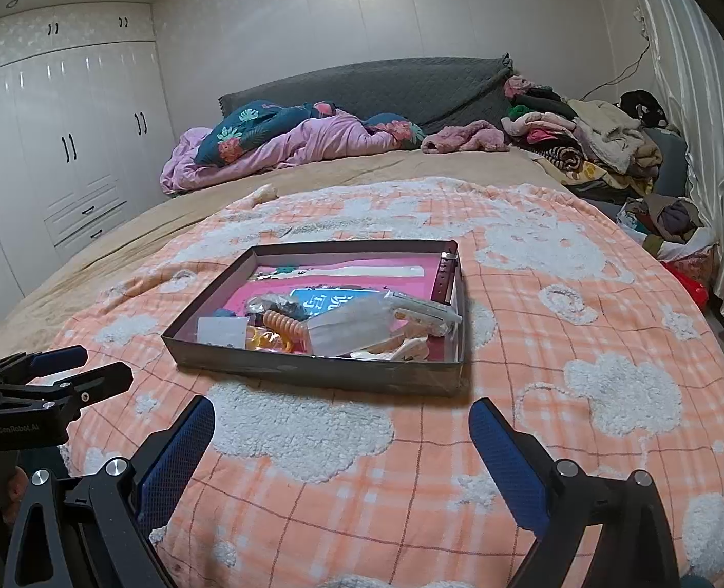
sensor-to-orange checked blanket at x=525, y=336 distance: 279 mm
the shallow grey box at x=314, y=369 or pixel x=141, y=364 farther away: pixel x=141, y=364
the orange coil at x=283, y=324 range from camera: 303 mm
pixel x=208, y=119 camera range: 2256 mm
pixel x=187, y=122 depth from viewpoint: 2292 mm
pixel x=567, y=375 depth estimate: 232 mm
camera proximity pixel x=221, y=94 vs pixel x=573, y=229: pixel x=573, y=229
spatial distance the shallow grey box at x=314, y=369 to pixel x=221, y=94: 2827 mm
